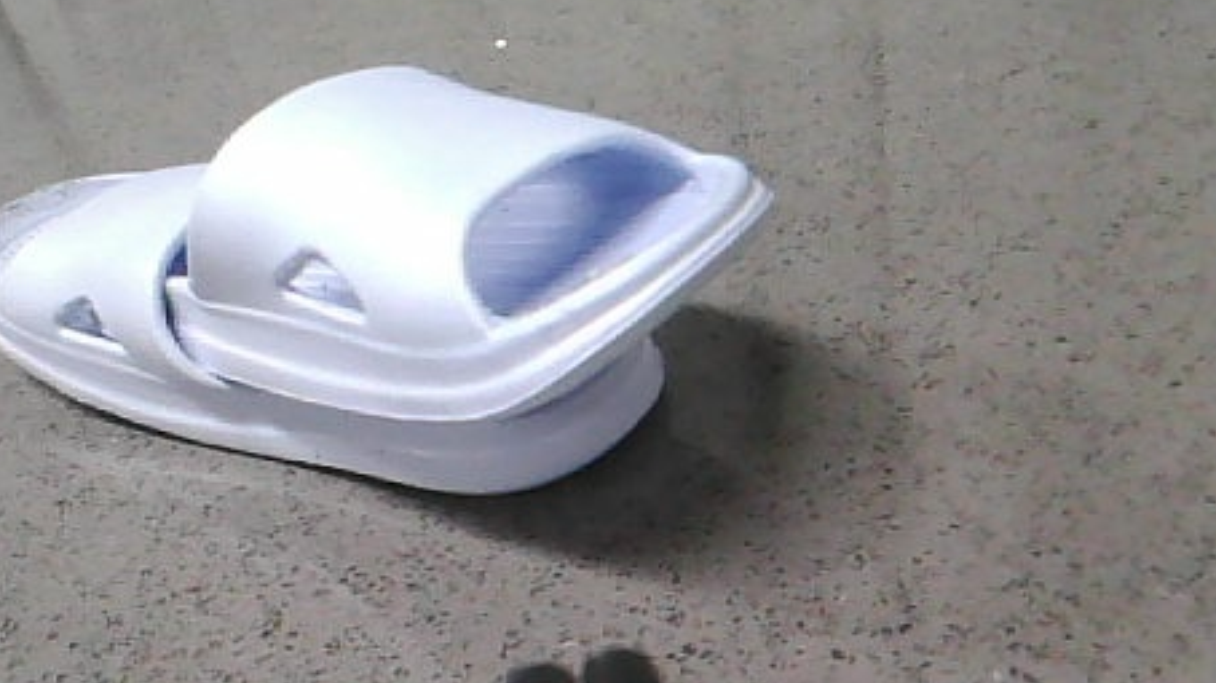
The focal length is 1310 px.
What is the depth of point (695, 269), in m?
0.267
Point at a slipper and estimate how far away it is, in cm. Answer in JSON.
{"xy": [408, 282], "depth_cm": 27.2}
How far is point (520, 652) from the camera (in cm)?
29.4
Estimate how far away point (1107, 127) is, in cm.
41.8
